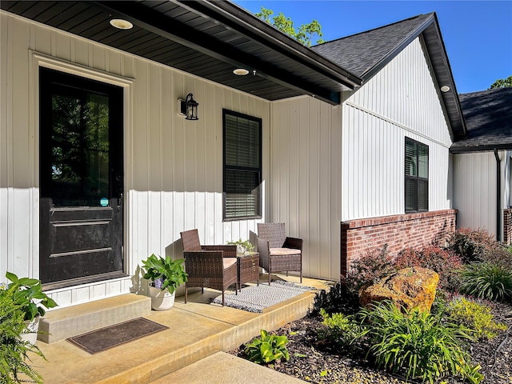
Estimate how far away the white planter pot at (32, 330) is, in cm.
311.5
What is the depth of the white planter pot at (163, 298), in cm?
415.6
